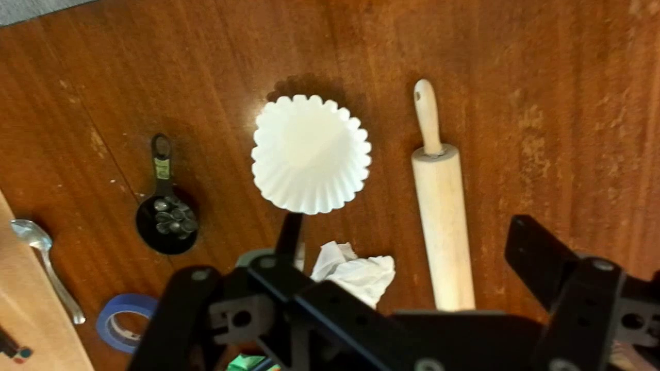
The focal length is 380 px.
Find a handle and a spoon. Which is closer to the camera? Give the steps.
Handle: at (423, 93), depth ≈ 43.5 cm
Spoon: at (28, 231), depth ≈ 51.3 cm
Compare the depths: 43.5 < 51.3
Answer: handle
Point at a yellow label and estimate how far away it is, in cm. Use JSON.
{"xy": [161, 164], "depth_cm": 46.0}
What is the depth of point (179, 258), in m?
0.569
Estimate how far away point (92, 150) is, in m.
0.489
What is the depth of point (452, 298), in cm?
56.3
